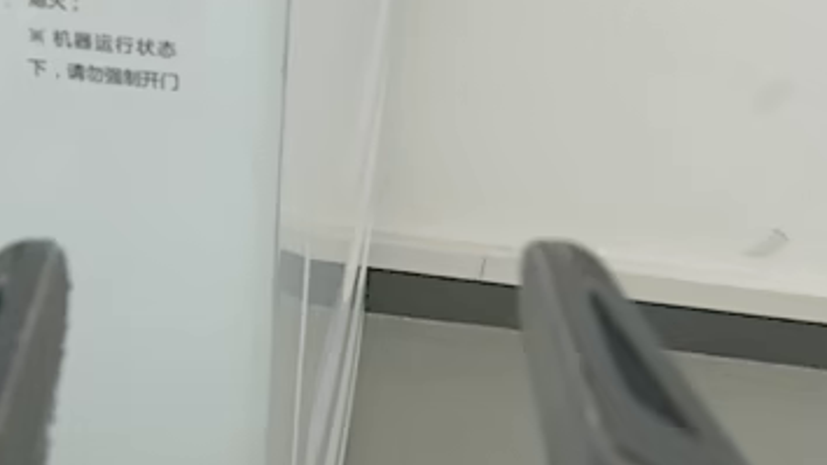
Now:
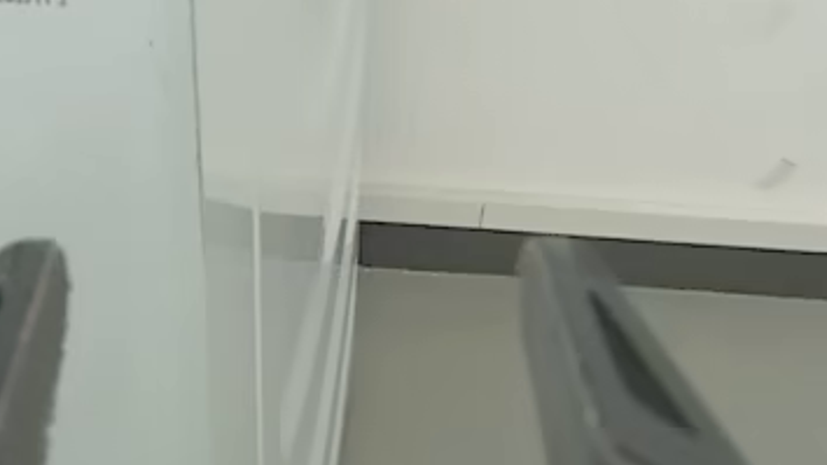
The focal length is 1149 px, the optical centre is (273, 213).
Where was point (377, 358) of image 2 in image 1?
[379, 398]
